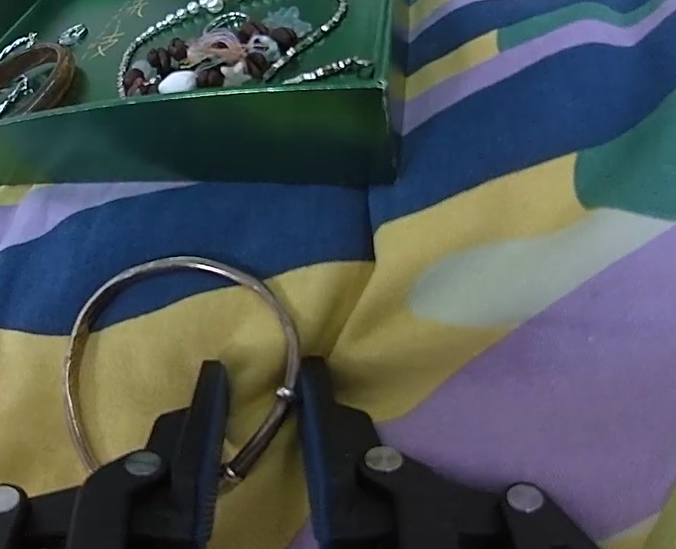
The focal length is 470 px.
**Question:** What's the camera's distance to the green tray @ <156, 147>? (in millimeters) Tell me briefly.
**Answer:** The camera sees the green tray @ <156, 147> at a depth of 126 mm.

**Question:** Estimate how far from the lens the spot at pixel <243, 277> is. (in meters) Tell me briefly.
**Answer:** The spot at pixel <243, 277> is at a depth of 0.118 m.

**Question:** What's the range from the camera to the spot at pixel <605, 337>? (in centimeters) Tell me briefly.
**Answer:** The spot at pixel <605, 337> is at a depth of 8.5 cm.

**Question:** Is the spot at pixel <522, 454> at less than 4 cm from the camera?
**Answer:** no

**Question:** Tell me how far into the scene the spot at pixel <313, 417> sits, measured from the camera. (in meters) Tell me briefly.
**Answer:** The camera sees the spot at pixel <313, 417> at a depth of 0.089 m.

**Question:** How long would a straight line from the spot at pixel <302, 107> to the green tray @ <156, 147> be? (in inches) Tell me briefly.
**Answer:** As the crow flies, the spot at pixel <302, 107> to the green tray @ <156, 147> is 2.0 in.

